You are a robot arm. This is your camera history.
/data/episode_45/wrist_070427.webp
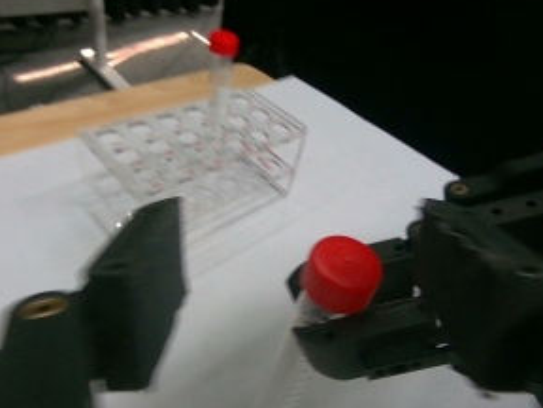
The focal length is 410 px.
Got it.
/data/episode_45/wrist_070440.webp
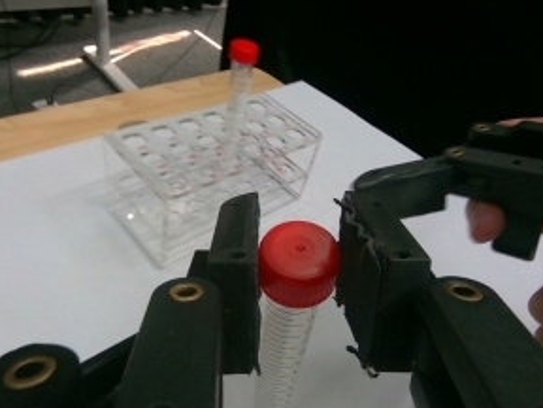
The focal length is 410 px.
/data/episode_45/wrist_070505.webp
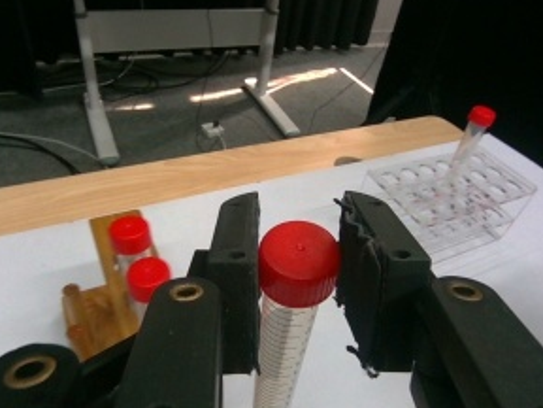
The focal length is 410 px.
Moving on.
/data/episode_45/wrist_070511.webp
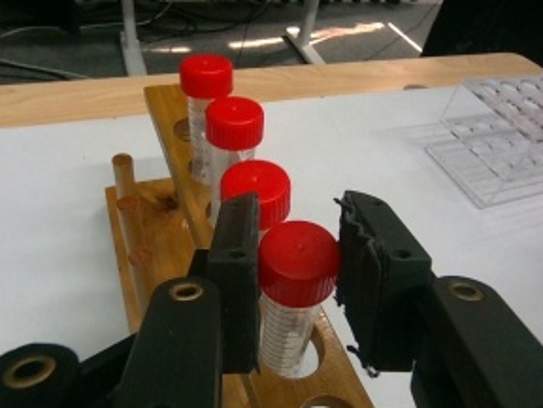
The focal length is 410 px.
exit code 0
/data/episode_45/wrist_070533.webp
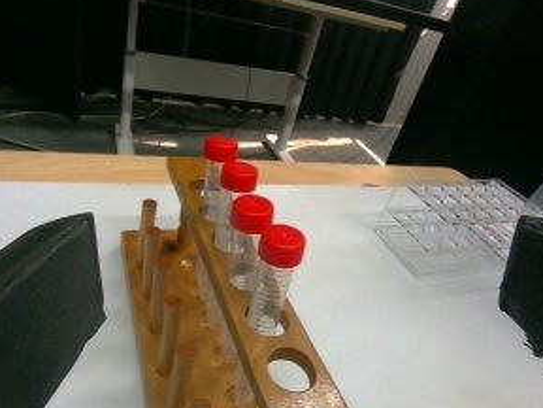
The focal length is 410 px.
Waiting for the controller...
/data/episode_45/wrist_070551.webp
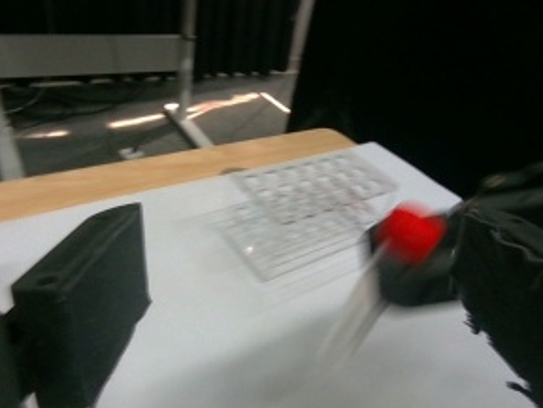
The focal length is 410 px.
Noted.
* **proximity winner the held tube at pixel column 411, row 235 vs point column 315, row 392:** The held tube at pixel column 411, row 235.
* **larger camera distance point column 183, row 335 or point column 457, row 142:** Point column 457, row 142.
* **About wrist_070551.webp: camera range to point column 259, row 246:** 41.4 centimetres.
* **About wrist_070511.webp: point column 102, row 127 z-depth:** 33.1 centimetres.
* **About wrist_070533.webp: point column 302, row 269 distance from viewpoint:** 38.0 centimetres.
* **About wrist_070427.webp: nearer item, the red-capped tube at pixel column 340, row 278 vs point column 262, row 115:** The red-capped tube at pixel column 340, row 278.
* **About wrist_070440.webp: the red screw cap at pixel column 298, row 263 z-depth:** 8.7 centimetres.
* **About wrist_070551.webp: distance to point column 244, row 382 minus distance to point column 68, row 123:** -145.7 centimetres.
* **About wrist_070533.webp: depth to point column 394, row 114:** 295.1 centimetres.
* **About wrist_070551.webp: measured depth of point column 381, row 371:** 32.4 centimetres.
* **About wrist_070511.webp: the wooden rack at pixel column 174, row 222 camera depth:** 25.5 centimetres.
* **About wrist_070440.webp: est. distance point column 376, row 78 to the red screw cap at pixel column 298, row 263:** 118.8 centimetres.
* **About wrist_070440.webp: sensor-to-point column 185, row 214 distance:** 33.2 centimetres.
